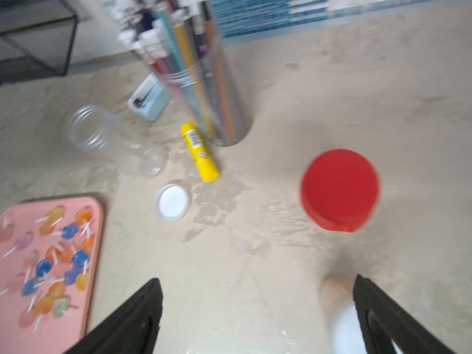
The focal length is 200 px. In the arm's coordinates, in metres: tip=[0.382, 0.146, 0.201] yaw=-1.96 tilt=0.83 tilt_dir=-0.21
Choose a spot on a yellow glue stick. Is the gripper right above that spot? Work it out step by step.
Yellow glue stick: pixel (207, 168)
Going straight down, the gripper lands at: (287, 270)
Error right in the picture ≈ -0.113 m
Error up in the picture ≈ 0.132 m
Picture right, in the arm's axes = (cos(yaw), sin(yaw)) = (cos(-1.96), sin(-1.96)) = (-0.379, -0.925)
Picture up, in the arm's axes = (-sin(yaw), cos(yaw)) = (0.925, -0.379)
Move = error right * picture right + error up * picture up = -0.113 * (-0.379, -0.925) + 0.132 * (0.925, -0.379) = (0.165, 0.054) m
Target = tip + move = (0.382, 0.146) + (0.165, 0.054) = (0.547, 0.200) m
Length of the move = sqrt(0.165^2 + 0.054^2) = 0.174 m
Lined up (within 0.02 m)? 0.174 >= 0.02, so no
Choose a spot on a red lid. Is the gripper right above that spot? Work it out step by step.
Red lid: pixel (340, 185)
Going straight down, the gripper lands at: (287, 270)
Error right in the picture ≈ 0.058 m
Error up in the picture ≈ 0.072 m
Picture right, in the arm's axes = (cos(yaw), sin(yaw)) = (cos(-1.96), sin(-1.96)) = (-0.379, -0.925)
Picture up, in the arm's axes = (-sin(yaw), cos(yaw)) = (0.925, -0.379)
Move = error right * picture right + error up * picture up = 0.058 * (-0.379, -0.925) + 0.072 * (0.925, -0.379) = (0.045, -0.081) m
Target = tip + move = (0.382, 0.146) + (0.045, -0.081) = (0.427, 0.065) m
Length of the move = sqrt(0.045^2 + (-0.081)^2) = 0.093 m
Lined up (within 0.02 m)? 0.093 >= 0.02, so no
